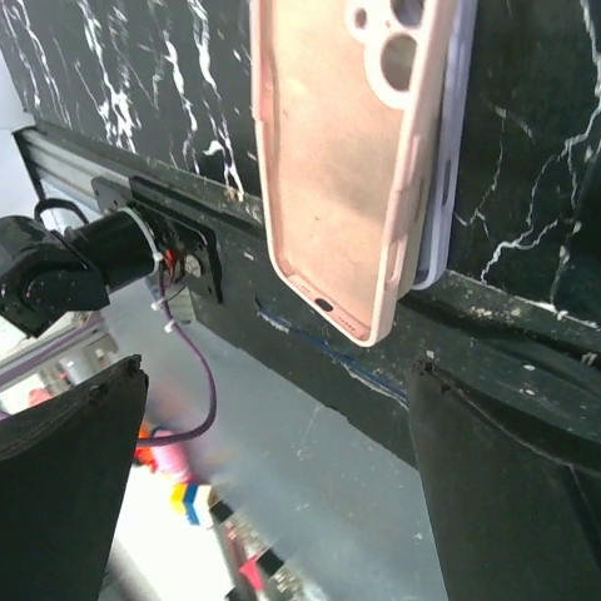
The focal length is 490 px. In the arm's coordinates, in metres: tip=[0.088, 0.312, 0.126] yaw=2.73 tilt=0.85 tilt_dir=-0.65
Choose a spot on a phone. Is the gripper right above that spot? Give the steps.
Phone: pixel (445, 188)
Spot straight below the gripper: (468, 242)
Error right in the picture ≈ -0.009 m
Error up in the picture ≈ 0.024 m
Picture right, in the arm's axes = (cos(yaw), sin(yaw)) = (cos(2.73), sin(2.73)) = (-0.916, 0.400)
Picture up, in the arm's axes = (-sin(yaw), cos(yaw)) = (-0.400, -0.916)
Move = error right * picture right + error up * picture up = -0.009 * (-0.916, 0.400) + 0.024 * (-0.400, -0.916) = (-0.001, -0.026) m
New position = tip + move = (0.088, 0.312) + (-0.001, -0.026) = (0.087, 0.286) m
Distance to move = sqrt((-0.001)^2 + (-0.026)^2) = 0.026 m
Lined up (within 0.02 m)? 0.026 >= 0.02, so no
